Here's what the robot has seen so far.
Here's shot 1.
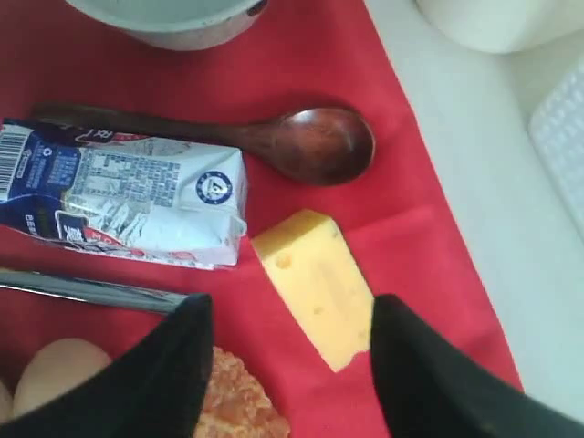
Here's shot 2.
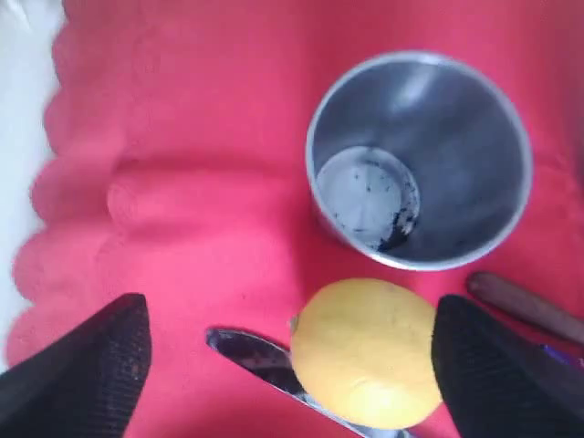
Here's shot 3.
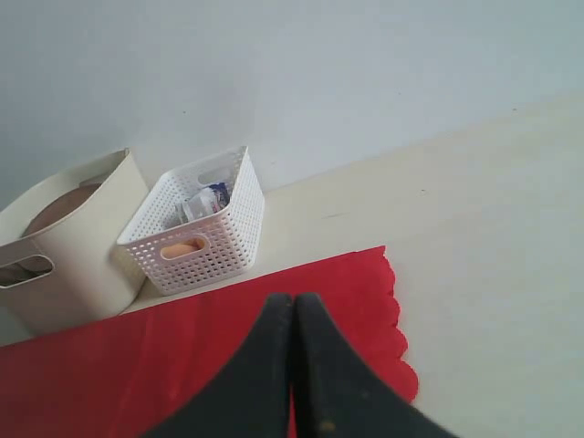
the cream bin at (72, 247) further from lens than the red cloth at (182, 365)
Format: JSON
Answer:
{"value": true}
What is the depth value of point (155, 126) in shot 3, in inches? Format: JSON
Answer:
{"value_in": 26.7}
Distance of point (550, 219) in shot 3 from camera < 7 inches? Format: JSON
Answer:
{"value": false}
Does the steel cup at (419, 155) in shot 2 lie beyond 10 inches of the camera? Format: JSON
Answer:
{"value": false}
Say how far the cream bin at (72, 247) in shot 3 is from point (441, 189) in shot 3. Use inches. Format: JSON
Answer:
{"value_in": 17.0}
